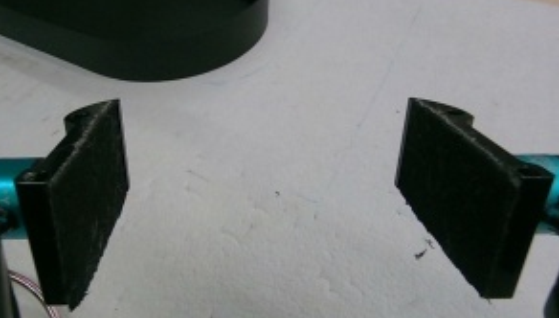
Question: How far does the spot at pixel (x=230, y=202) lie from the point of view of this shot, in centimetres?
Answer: Somewhere near 19.5 centimetres.

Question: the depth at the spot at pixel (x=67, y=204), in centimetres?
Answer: It's roughly 7.2 centimetres from the lens.

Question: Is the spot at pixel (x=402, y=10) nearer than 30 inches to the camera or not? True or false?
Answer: true

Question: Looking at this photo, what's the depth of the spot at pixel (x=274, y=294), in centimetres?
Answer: Around 16.7 centimetres.

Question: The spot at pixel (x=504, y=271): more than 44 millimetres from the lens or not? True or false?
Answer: true

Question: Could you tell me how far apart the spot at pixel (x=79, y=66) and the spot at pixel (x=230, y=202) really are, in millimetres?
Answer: The distance is about 152 millimetres.

